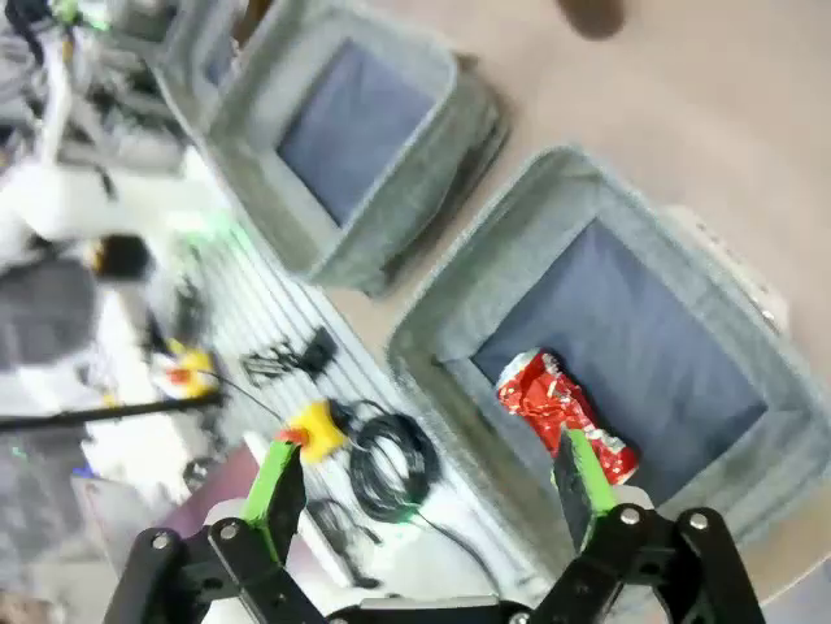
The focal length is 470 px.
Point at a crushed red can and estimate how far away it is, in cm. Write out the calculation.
Position in the image: (535, 390)
Opposite edges: (544, 445), (587, 402)
Size in the image = sqrt((587 - 544)**2 + (445 - 402)**2) = 61 px
True size ~ 4.6 cm
Depth = focal length * true size / size in the image = 470 * 4.6 / 61 = 35.4 cm
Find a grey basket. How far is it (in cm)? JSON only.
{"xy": [339, 178], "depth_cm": 49.2}
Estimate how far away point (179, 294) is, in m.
0.900
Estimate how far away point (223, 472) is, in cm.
75.5
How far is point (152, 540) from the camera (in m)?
0.090
